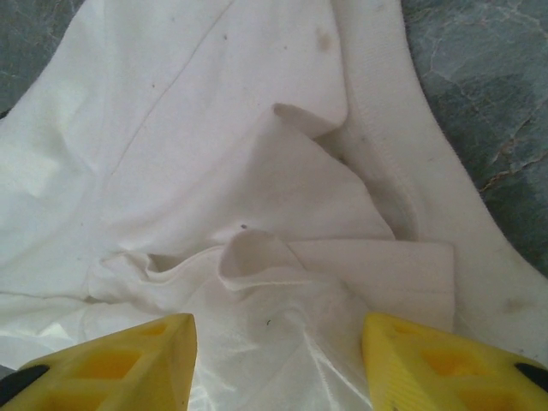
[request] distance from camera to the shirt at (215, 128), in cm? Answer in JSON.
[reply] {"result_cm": 15.0}
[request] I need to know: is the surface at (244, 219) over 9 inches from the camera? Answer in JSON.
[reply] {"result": false}
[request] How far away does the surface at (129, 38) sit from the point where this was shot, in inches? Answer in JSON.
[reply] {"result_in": 6.1}
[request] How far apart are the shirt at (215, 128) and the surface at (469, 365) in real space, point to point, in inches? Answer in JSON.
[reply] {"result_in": 4.9}
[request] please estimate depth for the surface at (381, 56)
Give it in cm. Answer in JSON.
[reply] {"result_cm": 11.5}
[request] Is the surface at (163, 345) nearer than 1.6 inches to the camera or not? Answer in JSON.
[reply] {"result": false}
